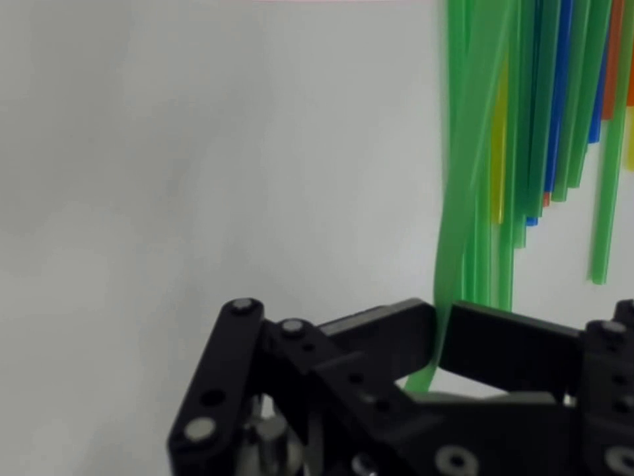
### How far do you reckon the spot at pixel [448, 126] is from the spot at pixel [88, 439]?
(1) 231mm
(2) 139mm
(1)

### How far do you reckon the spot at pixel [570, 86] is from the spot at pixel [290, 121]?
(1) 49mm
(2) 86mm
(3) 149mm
(3)

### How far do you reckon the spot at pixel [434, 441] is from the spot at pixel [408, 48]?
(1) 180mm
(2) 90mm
(1)

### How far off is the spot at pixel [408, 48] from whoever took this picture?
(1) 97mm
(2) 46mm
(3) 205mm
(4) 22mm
(3)

